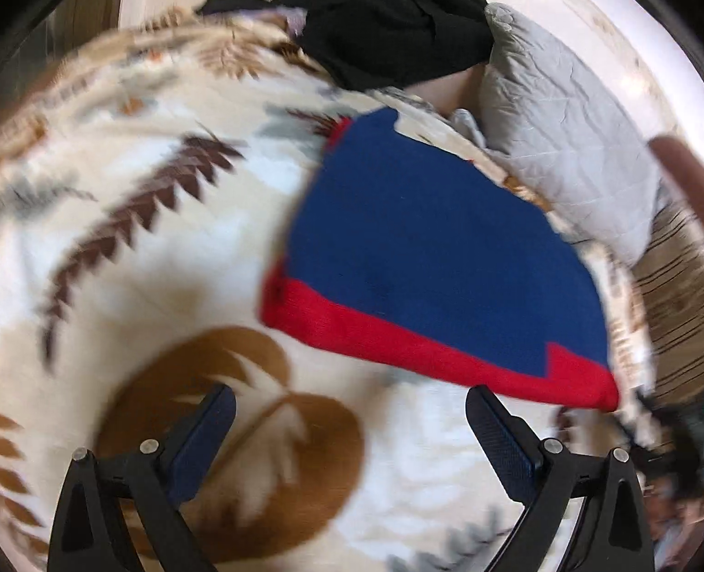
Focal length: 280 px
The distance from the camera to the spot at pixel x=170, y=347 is 12 centimetres.
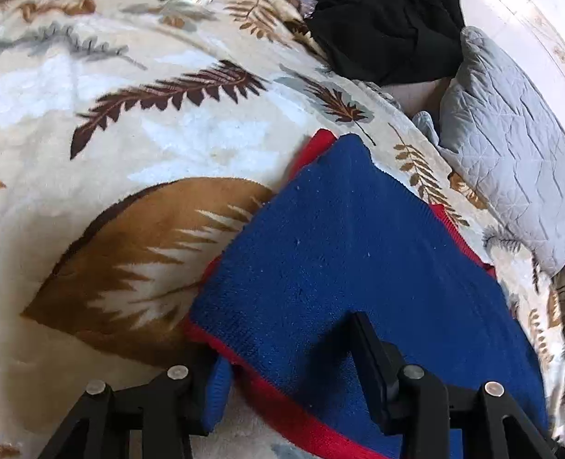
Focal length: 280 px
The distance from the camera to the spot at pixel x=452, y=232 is 29 centimetres.
